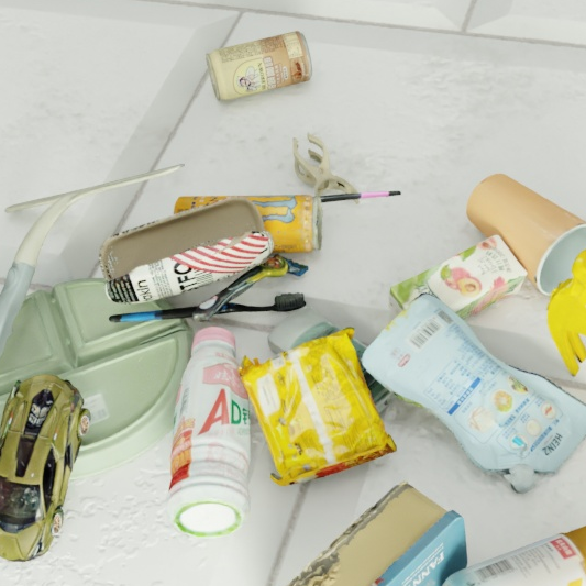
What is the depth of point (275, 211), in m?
0.99
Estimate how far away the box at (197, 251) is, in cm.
95.4
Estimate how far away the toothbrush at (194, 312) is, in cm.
95.9
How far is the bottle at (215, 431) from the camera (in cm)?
87.2
